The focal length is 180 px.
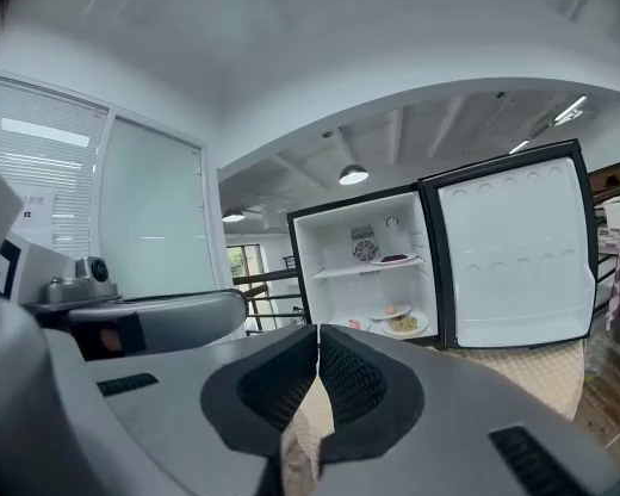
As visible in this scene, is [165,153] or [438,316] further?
[165,153]

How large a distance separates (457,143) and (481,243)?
16.402ft

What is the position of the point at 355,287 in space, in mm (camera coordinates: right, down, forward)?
(186, 164, 714)

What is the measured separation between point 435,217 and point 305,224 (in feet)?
1.26

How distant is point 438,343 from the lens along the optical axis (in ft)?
1.38

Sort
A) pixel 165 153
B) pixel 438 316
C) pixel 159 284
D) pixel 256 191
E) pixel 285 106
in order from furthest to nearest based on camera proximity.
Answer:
pixel 256 191 → pixel 285 106 → pixel 165 153 → pixel 159 284 → pixel 438 316

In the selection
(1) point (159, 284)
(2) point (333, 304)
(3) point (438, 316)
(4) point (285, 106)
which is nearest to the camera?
(3) point (438, 316)

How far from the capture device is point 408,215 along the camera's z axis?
1.773 ft

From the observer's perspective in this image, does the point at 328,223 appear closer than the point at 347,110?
Yes

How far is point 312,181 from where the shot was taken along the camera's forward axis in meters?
4.28

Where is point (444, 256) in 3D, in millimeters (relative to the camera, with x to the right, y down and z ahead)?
(322, 25, 372)

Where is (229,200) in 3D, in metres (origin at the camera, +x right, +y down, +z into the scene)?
(-1.981, -1.138, 4.153)

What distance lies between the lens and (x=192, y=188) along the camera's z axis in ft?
4.92

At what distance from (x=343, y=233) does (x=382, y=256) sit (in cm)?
17.9

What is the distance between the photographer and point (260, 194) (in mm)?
4268

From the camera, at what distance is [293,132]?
144.8 cm

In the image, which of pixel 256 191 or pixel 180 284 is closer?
pixel 180 284

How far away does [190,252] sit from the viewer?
1.41m

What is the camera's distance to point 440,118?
2670 mm

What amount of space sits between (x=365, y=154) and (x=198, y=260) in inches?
168.52

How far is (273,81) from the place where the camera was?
1.53m

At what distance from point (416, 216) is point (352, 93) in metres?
1.41

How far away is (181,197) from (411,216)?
1743mm
